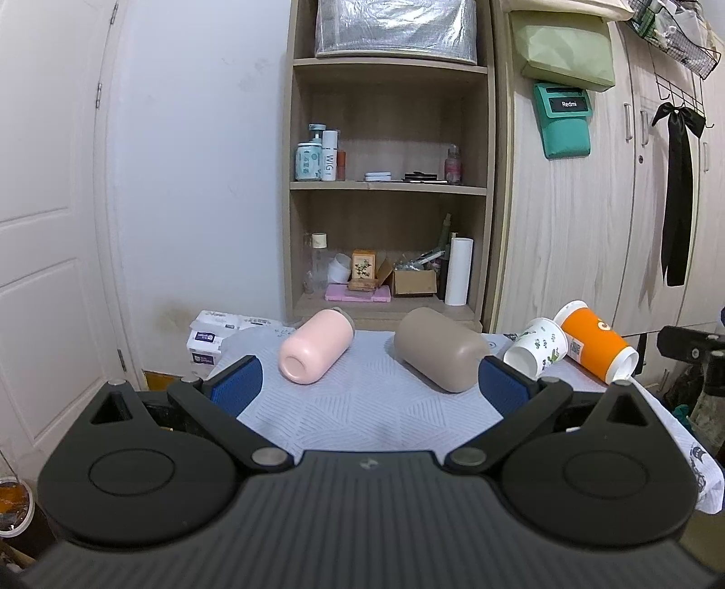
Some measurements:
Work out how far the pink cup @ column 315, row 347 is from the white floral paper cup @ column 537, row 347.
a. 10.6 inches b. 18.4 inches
a
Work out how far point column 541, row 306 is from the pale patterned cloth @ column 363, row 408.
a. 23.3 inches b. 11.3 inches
a
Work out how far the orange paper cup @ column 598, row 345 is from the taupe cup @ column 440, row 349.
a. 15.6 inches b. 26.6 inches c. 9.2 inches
c
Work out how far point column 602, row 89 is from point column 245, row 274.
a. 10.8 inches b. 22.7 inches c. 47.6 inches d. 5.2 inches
c
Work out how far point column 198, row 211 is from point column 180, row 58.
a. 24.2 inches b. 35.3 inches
a
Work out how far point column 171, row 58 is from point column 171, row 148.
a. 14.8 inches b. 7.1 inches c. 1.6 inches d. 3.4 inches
a
